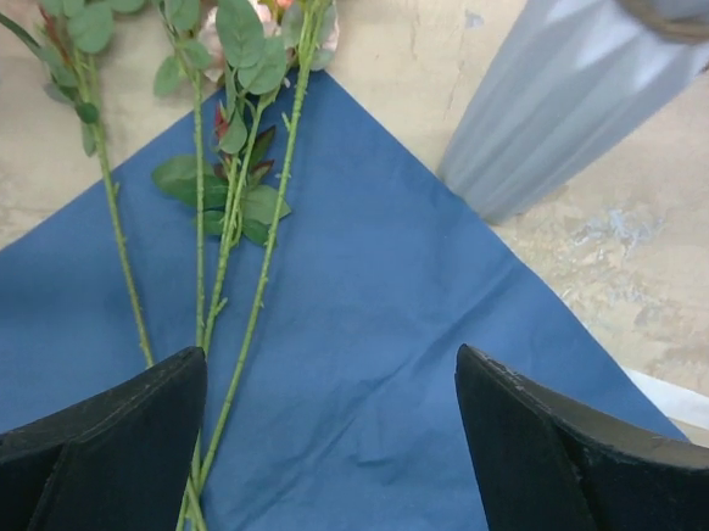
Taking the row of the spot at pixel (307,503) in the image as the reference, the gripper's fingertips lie above it.
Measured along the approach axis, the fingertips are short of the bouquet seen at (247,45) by 26.8 centimetres.
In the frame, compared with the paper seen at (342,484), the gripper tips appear higher.
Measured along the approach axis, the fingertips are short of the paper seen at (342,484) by 4.0 centimetres.
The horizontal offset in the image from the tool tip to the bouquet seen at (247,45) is 6.0 centimetres left.
